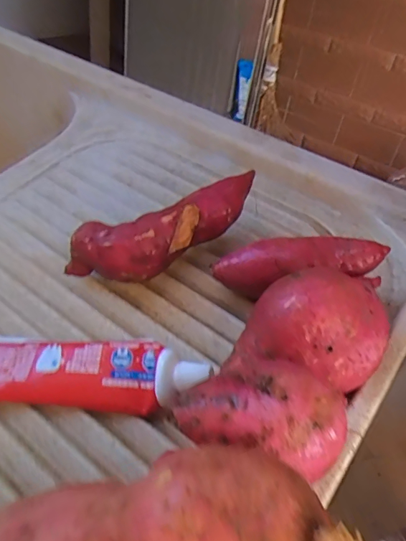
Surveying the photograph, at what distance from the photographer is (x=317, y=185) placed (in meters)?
0.330

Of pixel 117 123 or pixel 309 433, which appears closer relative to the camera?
pixel 309 433

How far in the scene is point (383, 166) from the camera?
163.6 centimetres

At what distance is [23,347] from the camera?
0.250m

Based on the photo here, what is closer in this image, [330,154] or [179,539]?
[179,539]

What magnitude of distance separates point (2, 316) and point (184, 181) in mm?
173

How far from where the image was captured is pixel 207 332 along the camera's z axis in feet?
0.860

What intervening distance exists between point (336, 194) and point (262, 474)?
257 millimetres

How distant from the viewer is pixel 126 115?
0.401 meters

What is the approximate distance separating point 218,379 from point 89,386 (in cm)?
9.1

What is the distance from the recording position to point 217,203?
0.270 metres

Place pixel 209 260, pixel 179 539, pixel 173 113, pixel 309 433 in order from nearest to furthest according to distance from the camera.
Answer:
1. pixel 179 539
2. pixel 309 433
3. pixel 209 260
4. pixel 173 113

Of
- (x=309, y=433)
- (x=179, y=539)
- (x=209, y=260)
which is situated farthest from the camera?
(x=209, y=260)

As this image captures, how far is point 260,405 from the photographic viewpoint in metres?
0.161

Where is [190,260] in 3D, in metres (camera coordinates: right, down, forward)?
(-0.009, -0.007, 0.295)

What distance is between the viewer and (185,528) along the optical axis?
0.103m

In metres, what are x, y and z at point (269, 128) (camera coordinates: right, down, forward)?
(0.287, -0.615, 1.826)

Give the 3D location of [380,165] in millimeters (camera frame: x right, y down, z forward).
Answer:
(687, -407, 1640)

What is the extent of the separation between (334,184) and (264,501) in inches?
10.57

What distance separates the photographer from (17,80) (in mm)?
510

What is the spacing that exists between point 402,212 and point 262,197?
0.102 metres

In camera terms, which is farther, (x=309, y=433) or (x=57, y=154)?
(x=57, y=154)

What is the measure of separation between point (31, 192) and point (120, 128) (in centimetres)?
10.6
